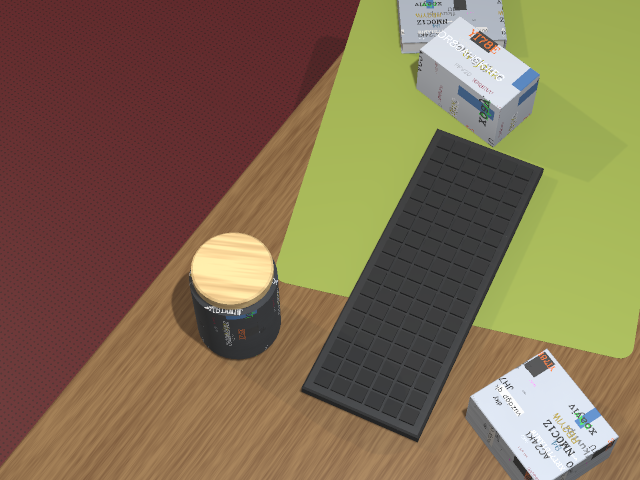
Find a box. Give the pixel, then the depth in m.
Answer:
(540, 423), 1.281 m

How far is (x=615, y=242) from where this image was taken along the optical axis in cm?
144.8

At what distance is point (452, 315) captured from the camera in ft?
4.556

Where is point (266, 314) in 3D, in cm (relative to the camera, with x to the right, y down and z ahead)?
(-5.3, 7.4, 131.8)

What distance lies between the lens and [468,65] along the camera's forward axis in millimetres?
1480

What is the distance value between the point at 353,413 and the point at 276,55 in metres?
1.456

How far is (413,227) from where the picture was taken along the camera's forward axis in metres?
1.440

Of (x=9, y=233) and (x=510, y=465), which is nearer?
(x=510, y=465)

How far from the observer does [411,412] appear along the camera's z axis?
1330mm

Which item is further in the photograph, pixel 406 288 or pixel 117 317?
pixel 117 317

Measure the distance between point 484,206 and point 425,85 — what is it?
17.5 centimetres

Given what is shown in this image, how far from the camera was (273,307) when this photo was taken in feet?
4.348

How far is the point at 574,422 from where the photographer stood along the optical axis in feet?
4.204

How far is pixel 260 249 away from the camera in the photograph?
130.5cm

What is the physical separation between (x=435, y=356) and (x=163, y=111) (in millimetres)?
1378

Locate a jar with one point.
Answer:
[235,295]

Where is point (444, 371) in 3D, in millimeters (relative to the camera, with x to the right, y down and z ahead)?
(128, 135, 1356)

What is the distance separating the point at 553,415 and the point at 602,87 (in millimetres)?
456

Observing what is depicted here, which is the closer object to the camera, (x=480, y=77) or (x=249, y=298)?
(x=249, y=298)
